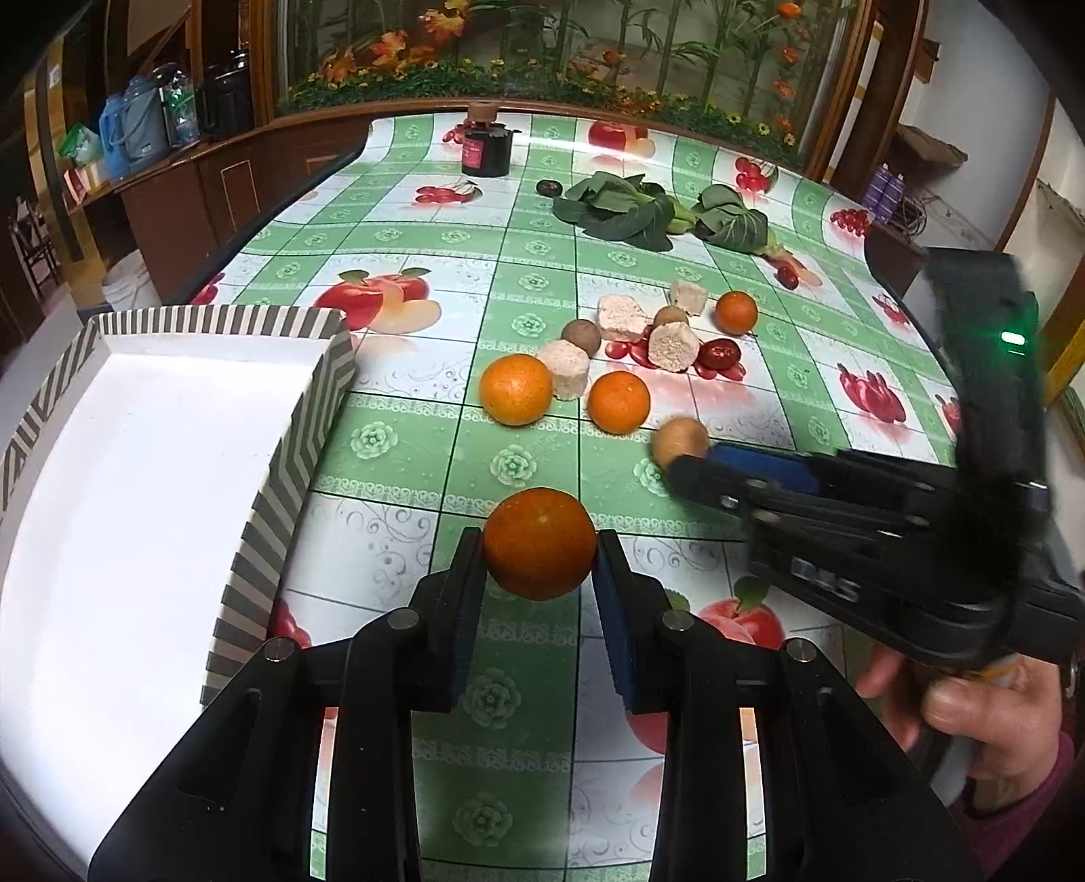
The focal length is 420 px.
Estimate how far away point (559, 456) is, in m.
0.196
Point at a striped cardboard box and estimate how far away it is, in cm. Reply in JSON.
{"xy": [283, 489], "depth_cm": 13.3}
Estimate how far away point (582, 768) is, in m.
0.116
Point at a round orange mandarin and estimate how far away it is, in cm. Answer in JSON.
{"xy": [540, 543], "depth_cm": 10.4}
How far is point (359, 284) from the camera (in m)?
0.259
